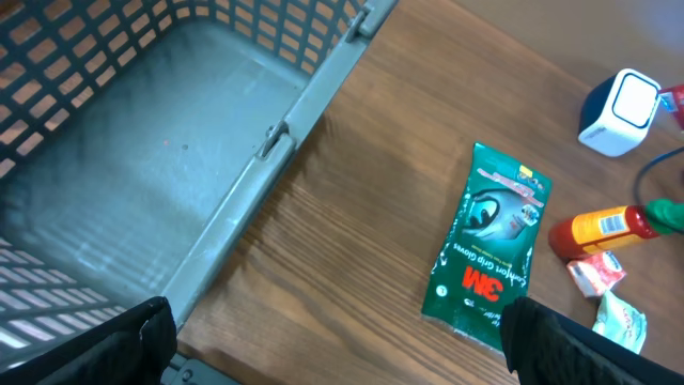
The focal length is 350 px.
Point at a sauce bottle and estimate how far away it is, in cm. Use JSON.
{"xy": [590, 234], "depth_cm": 45.8}
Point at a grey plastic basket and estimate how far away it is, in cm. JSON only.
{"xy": [167, 94], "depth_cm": 45.0}
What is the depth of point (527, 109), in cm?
62.1
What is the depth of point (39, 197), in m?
0.376
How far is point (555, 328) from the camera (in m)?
0.075
